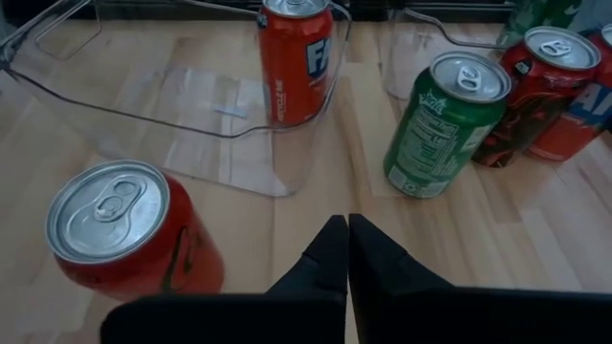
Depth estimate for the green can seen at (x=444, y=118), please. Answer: 21.6 centimetres
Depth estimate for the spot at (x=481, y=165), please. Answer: 32.5 centimetres
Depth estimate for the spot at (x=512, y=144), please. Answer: 28.6 centimetres
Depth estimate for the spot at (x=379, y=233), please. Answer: 8.8 centimetres
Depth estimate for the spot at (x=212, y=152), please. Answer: 32.2 centimetres
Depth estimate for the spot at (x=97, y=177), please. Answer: 15.5 centimetres
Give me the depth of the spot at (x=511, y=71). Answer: 24.7 centimetres
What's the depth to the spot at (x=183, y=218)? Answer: 15.7 centimetres
